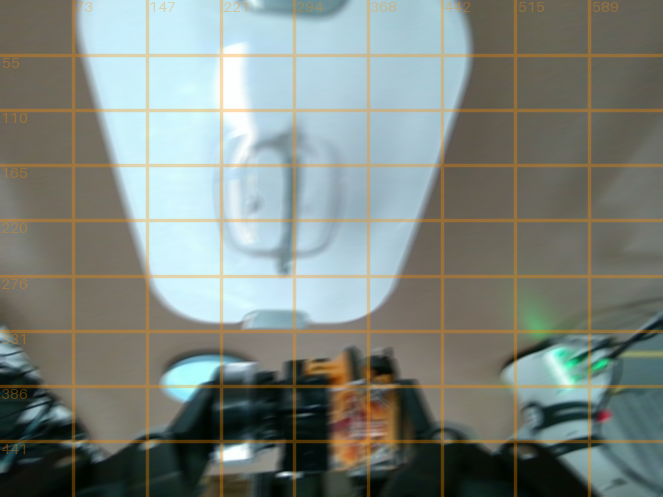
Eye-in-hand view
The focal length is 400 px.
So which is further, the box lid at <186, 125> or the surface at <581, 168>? surface at <581, 168>
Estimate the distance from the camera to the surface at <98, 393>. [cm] 80.8
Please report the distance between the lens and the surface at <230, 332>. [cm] 69.7
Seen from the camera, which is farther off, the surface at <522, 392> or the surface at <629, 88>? surface at <522, 392>
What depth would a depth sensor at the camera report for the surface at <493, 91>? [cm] 43.4
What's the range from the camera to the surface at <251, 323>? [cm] 41.7
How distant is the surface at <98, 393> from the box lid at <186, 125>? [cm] 76.2
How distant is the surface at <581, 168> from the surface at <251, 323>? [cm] 45.6
